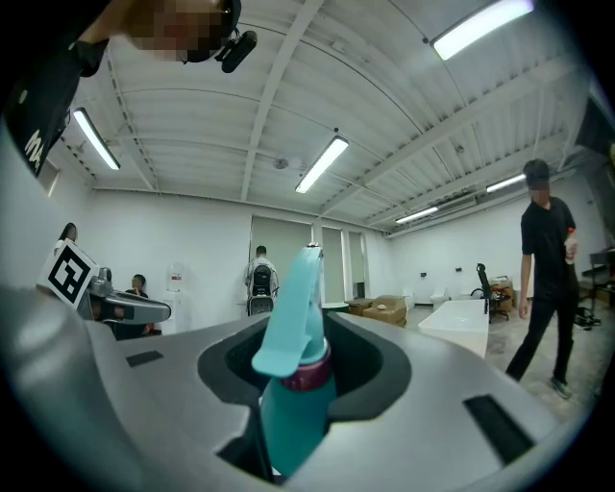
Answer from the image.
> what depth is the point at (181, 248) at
2.18 m
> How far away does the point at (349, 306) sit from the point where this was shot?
3.01 m
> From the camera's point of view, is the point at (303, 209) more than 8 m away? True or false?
false
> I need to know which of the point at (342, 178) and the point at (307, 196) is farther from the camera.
the point at (307, 196)
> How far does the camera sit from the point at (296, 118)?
1.34 m
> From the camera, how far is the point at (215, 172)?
2.10 m
